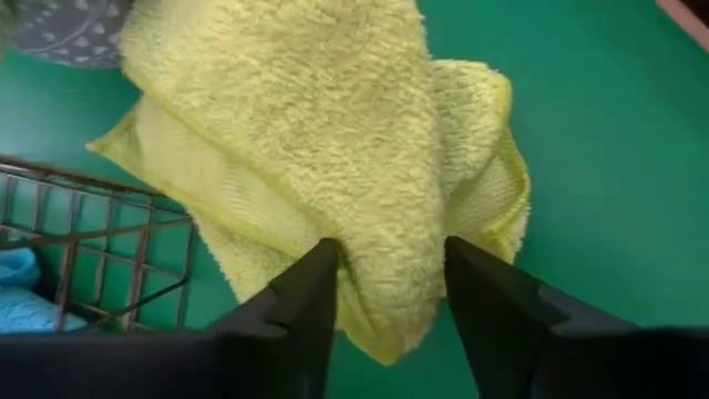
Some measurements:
Compute the left/right, up/down and forward/back components of the move to the yellow towel at pixel x=314, y=134, in the hand frame. I need it in millimetres. Tell me briefly.
Answer: 22 millimetres to the left, 37 millimetres up and 9 millimetres forward.
